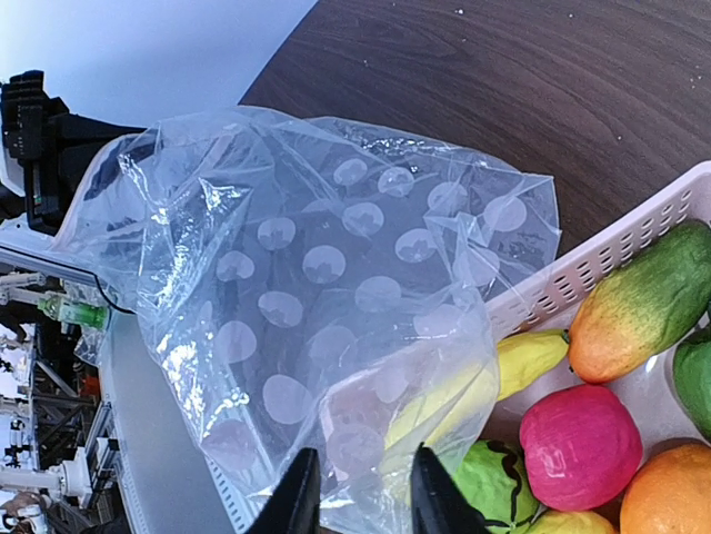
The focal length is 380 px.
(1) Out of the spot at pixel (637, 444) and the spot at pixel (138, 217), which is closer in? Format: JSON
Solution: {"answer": "spot at pixel (637, 444)"}
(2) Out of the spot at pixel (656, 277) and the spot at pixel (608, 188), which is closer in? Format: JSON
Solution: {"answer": "spot at pixel (656, 277)"}
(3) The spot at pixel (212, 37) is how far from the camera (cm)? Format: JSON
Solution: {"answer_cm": 58.3}
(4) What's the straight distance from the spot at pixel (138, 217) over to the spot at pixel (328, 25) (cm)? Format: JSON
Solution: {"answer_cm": 50.4}
